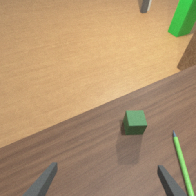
- What distance is point 5,185 from the camera at?
- 219 millimeters
- What distance is the pen near 183,166 from the camera at?
- 236 millimeters
- What distance is the cube near 134,122 from the camera at?
- 255 millimeters
- What distance is point 107,124 from the camera at?
- 286 millimeters
- What distance is point 41,123 from the camera at?
- 1083 millimeters
